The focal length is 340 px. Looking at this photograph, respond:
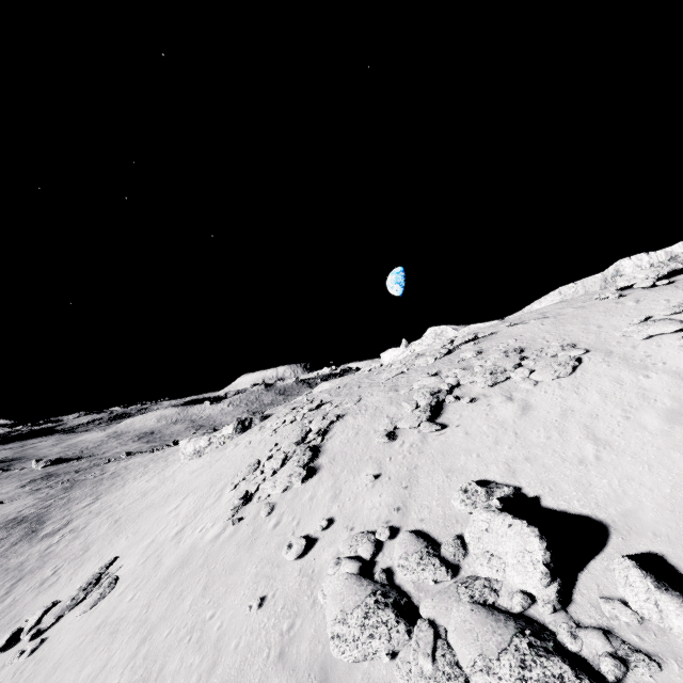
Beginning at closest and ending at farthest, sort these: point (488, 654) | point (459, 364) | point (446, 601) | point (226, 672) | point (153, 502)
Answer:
point (488, 654), point (446, 601), point (226, 672), point (459, 364), point (153, 502)

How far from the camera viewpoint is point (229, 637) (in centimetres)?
1040

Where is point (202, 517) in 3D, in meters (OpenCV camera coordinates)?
(-7.89, 9.94, 19.34)

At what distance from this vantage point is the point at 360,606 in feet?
29.5

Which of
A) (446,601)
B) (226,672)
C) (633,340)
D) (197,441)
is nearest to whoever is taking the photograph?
(446,601)

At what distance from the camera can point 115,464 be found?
67.6 meters

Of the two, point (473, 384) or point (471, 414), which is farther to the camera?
point (473, 384)

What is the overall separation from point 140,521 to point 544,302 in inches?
1423

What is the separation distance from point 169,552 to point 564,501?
59.6 feet

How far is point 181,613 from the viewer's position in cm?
1242

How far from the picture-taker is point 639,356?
1377 centimetres

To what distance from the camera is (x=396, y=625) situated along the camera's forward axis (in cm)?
818

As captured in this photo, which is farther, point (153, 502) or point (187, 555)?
point (153, 502)

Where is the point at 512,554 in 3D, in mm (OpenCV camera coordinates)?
(4173, 5187, 8320)

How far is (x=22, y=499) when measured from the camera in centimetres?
4975

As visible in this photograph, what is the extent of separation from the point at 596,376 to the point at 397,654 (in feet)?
40.6

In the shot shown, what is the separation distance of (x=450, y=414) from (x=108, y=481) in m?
50.5

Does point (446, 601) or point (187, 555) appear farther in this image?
point (187, 555)

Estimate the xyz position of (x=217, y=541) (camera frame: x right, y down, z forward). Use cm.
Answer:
(-576, 927, 1583)

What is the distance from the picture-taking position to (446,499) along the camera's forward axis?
456 inches

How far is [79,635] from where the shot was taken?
1438 cm

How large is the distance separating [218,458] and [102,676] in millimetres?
20038

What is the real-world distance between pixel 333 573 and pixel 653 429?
1082 cm
